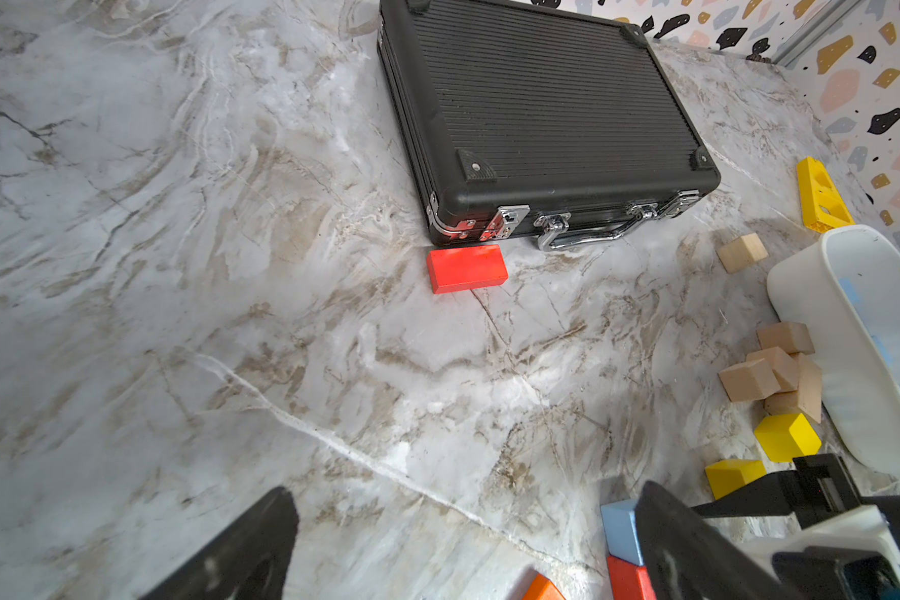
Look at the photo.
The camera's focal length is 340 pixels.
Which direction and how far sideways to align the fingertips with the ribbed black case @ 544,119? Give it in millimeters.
right 64
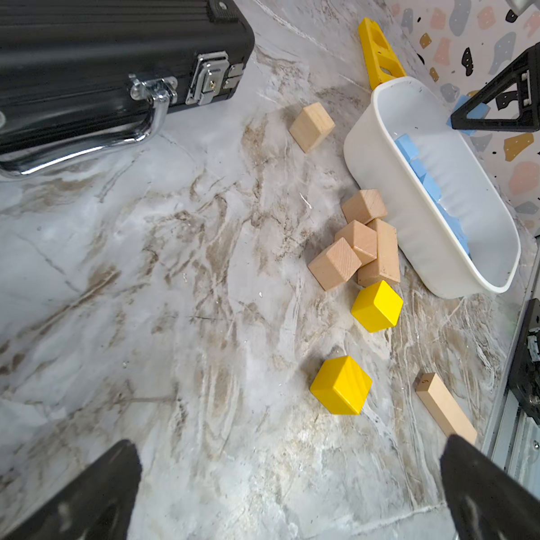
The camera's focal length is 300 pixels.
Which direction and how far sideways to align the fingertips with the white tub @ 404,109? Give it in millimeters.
right 149
